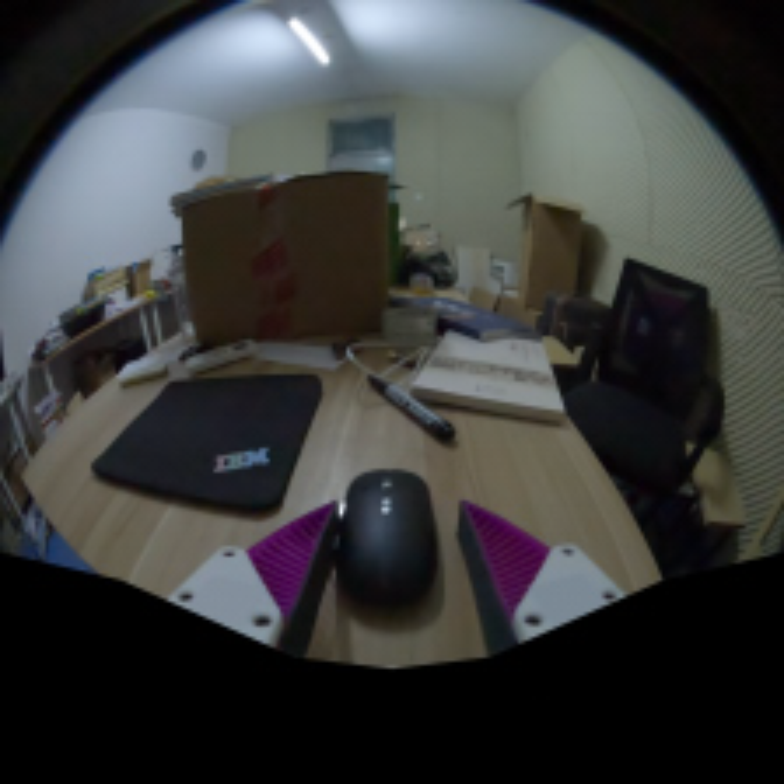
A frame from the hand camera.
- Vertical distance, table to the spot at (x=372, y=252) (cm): 15.2
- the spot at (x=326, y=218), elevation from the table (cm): 21.9
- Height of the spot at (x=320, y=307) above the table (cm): 5.5
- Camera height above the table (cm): 17.2
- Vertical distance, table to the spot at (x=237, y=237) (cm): 20.9
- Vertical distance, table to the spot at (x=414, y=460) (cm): 0.0
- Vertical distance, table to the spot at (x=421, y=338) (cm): 1.6
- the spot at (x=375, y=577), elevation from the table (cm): 2.5
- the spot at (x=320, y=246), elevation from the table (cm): 16.9
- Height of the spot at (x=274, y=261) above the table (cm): 15.0
